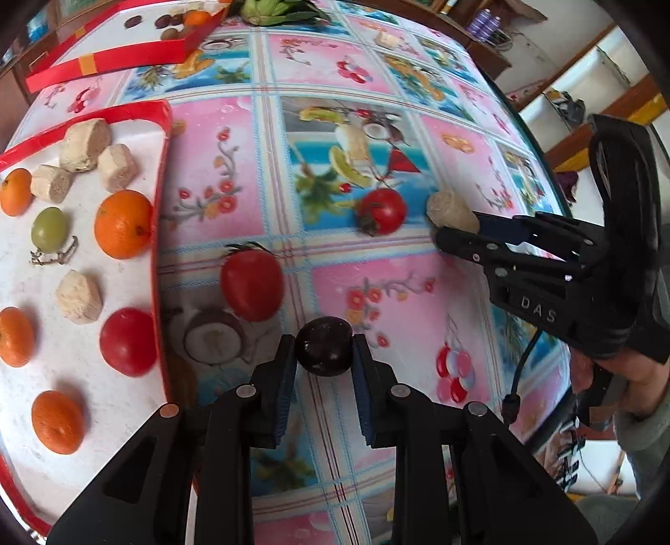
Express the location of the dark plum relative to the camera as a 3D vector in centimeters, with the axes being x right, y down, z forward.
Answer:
(0.0, 3.0, 10.9)
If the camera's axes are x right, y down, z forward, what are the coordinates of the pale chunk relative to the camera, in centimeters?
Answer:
(8.9, -4.4, 15.6)
